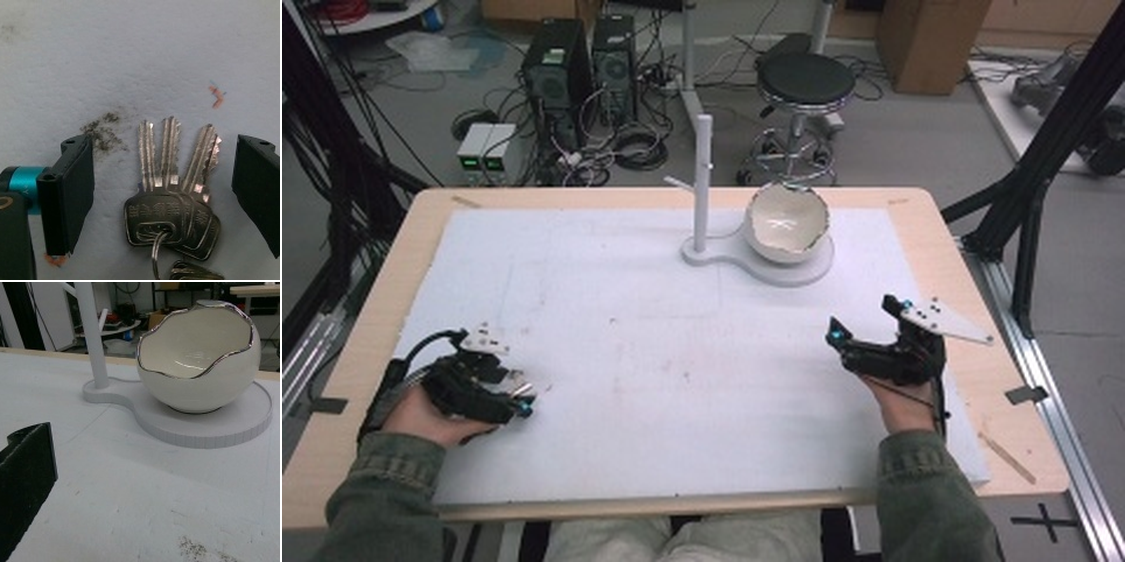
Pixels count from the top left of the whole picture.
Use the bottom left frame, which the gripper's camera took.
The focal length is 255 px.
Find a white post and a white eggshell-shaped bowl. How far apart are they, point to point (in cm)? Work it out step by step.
White post: pixel (92, 335), depth ≈ 32.2 cm
White eggshell-shaped bowl: pixel (198, 364), depth ≈ 31.4 cm
Gap across the image ≈ 13.9 cm
Depth gap = 32.2 − 31.4 = 0.8 cm
Straight-line distance = √(gap across the image² + depth gap²) = √(13.9² + 0.8²) = 13.9 cm
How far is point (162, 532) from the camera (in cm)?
18.4
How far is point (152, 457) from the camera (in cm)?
25.2
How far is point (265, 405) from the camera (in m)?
0.290
